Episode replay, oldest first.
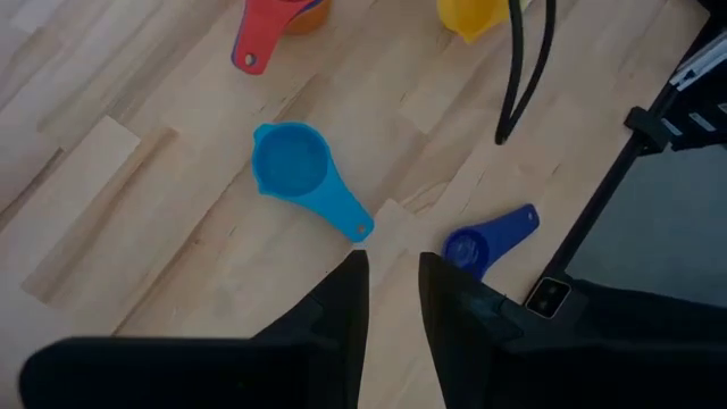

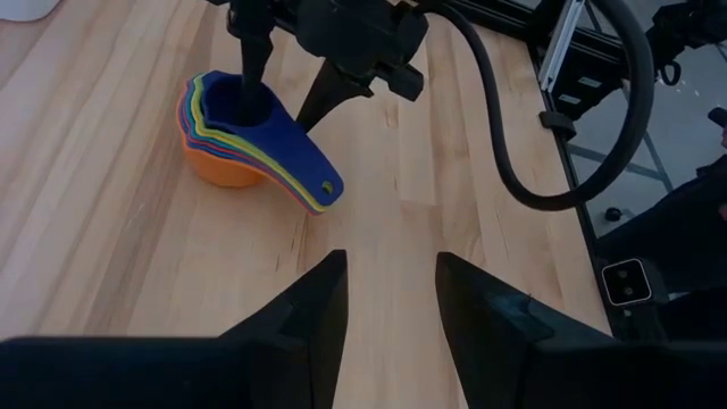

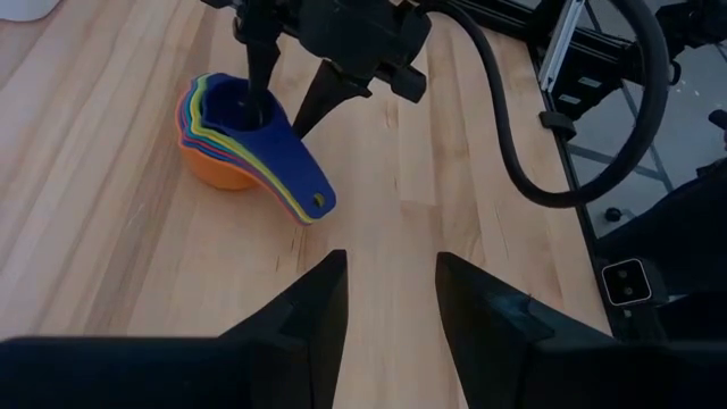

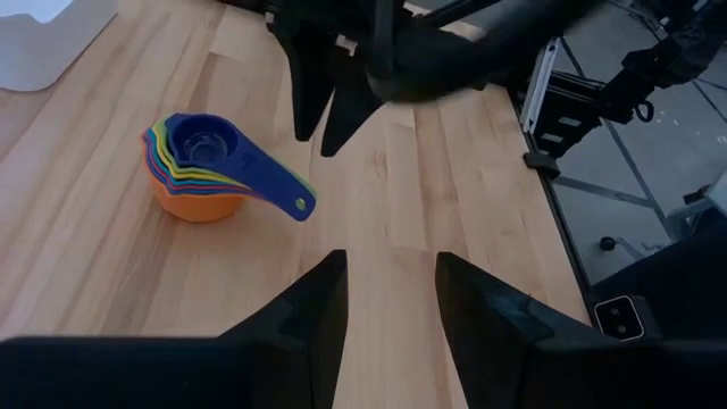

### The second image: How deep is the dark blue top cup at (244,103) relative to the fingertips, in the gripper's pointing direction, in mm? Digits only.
193

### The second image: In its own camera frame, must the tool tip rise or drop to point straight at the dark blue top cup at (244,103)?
up

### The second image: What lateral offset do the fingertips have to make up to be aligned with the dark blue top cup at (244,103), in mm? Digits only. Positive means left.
103

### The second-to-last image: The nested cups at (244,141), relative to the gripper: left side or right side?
left

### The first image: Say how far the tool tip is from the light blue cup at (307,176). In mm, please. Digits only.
260

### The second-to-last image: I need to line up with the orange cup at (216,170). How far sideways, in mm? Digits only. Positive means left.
131

